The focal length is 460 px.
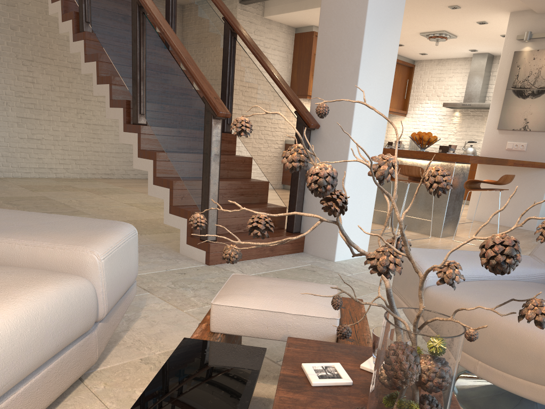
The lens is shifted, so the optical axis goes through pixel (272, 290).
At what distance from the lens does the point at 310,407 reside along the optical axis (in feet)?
3.11

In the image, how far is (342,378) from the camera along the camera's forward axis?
1.05 metres

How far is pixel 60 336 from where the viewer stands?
141 cm

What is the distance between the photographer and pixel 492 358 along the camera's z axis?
5.01ft

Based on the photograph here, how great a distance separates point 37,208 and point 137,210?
102 cm

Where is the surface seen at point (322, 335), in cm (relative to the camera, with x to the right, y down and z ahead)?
(15, 14, 143)

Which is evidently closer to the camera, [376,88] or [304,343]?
[304,343]

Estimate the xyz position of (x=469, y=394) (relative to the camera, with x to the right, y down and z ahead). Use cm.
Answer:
(76, 40, 180)

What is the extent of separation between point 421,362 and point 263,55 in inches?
155

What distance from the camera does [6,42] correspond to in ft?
21.9

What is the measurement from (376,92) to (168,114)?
1580 mm

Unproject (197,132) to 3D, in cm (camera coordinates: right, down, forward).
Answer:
(-53, -112, 328)

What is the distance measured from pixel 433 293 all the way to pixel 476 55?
30.0 feet

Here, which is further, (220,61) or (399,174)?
(399,174)

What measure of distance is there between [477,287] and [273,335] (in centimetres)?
88

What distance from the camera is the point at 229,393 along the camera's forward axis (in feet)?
3.62

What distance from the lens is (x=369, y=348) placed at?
1251 millimetres

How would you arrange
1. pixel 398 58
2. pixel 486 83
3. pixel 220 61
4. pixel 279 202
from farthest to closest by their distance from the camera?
pixel 398 58 → pixel 486 83 → pixel 279 202 → pixel 220 61

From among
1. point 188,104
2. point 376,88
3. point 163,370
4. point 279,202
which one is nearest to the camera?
point 163,370

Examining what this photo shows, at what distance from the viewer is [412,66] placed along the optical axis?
1013 cm

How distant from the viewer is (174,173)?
378cm

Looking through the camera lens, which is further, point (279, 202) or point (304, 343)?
point (279, 202)

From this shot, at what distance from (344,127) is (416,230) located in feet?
7.74
